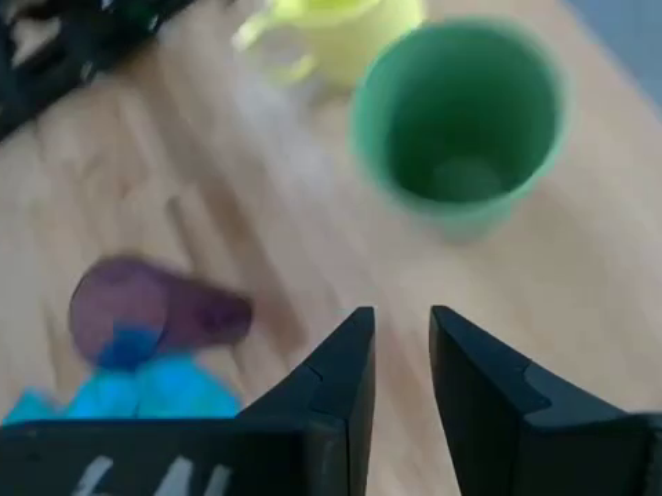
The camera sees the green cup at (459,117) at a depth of 25 cm.
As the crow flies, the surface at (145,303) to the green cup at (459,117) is 26 cm.
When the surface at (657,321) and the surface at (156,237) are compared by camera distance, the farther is the surface at (156,237).
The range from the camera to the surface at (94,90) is 61 cm.
